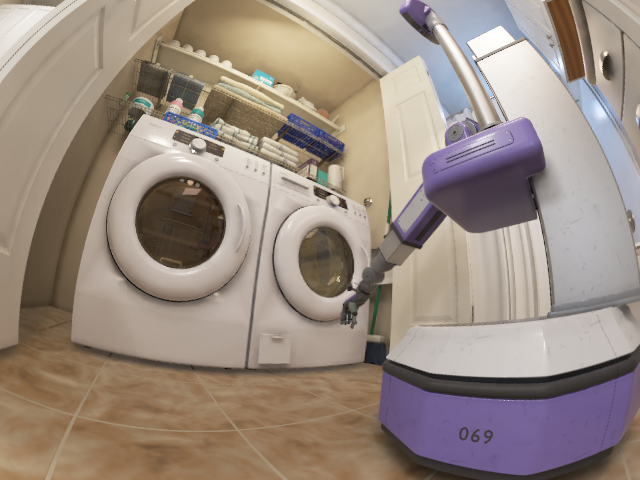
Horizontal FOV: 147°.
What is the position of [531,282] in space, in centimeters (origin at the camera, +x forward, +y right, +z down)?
(105.4, 121.9, 24.5)

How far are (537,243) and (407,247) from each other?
1053 millimetres

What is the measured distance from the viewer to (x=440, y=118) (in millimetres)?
1173

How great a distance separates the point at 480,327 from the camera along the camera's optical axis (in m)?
0.284

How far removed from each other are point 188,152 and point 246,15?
167.6 centimetres

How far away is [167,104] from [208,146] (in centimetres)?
121.6

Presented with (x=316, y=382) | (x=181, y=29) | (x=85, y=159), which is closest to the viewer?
(x=316, y=382)

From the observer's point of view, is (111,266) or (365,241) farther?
(365,241)

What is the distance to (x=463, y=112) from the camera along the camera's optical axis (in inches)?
66.19

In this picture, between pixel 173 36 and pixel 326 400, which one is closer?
pixel 326 400

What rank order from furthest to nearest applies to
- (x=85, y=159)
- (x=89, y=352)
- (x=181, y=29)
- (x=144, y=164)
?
(x=181, y=29) > (x=85, y=159) > (x=144, y=164) > (x=89, y=352)

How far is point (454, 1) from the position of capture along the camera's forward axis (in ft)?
3.657

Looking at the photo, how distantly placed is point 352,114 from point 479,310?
2.089m

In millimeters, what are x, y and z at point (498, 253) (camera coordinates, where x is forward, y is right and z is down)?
(1281, 1120, 85)

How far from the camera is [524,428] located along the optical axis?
0.150m

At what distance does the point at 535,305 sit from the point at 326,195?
1.405 meters

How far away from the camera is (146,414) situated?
0.324 m

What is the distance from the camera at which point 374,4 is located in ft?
4.354

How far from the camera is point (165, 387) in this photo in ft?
1.648

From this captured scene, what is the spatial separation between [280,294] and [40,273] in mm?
1381

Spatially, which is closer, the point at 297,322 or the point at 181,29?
the point at 297,322

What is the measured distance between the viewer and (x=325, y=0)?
1.324m

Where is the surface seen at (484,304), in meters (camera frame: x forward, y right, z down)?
(1.327, 1.063, 0.417)
